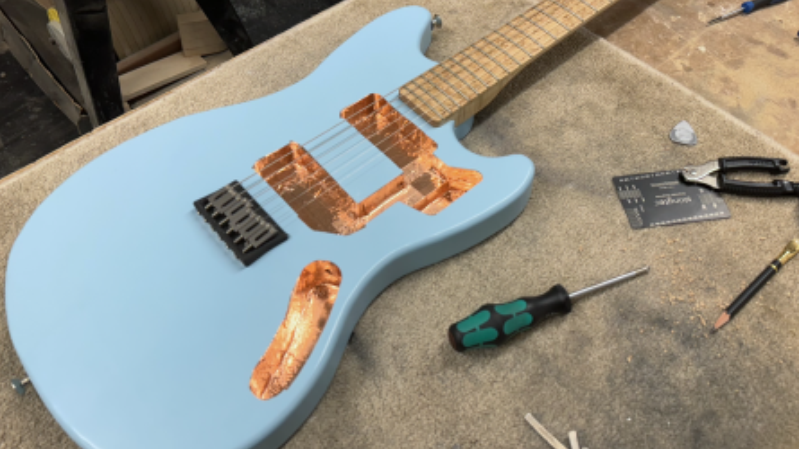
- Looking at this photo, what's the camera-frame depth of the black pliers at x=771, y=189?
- approx. 27.8 inches
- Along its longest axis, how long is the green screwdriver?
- approx. 6.9 inches
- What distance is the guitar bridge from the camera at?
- approx. 24.3 inches
